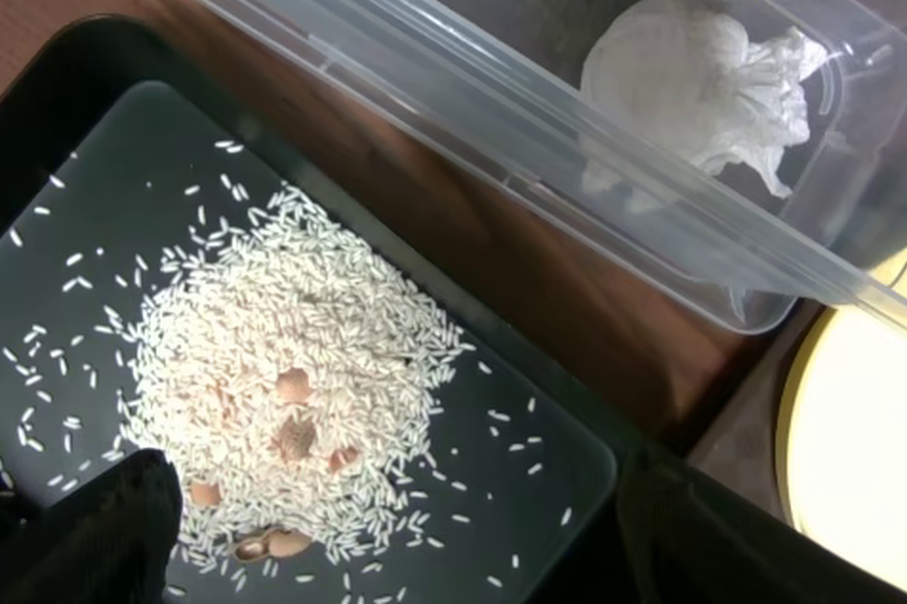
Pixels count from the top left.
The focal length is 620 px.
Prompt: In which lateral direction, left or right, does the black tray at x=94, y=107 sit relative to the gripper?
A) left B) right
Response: A

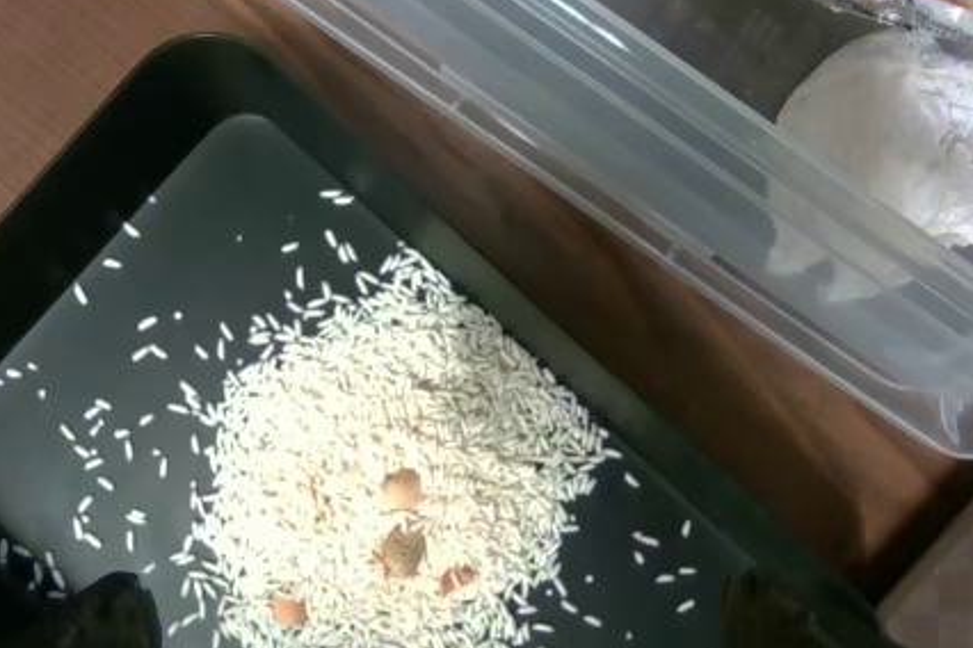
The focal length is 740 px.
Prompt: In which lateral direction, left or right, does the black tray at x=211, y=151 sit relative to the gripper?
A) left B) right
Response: A

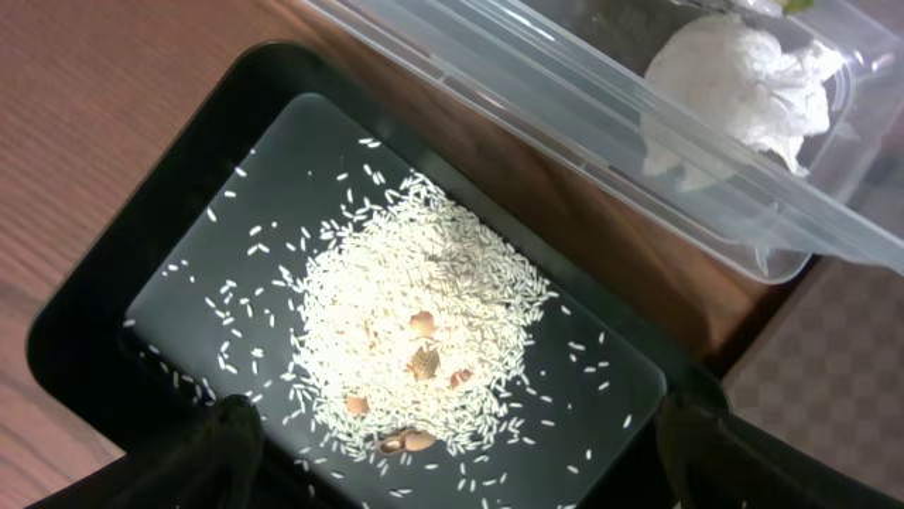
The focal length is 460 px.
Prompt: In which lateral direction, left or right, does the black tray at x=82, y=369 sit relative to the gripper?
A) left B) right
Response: A

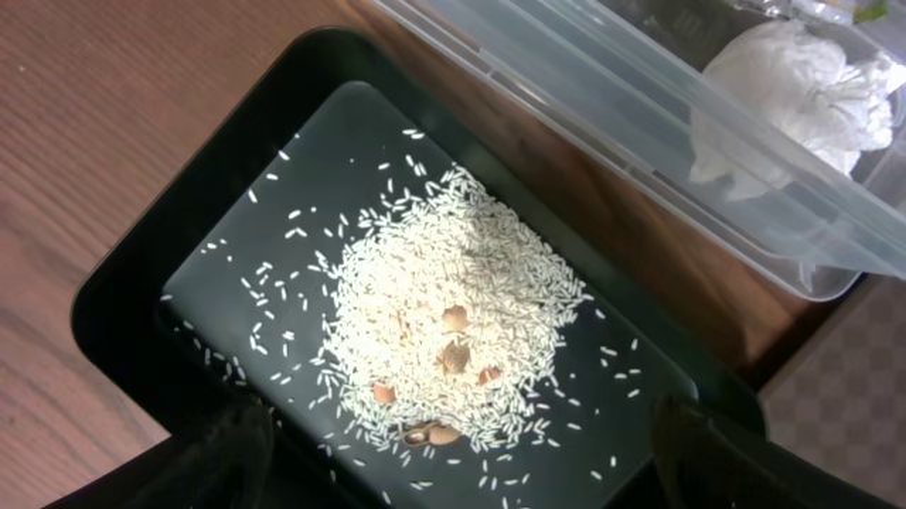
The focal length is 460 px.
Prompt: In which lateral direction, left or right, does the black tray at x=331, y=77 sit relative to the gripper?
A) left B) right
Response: A

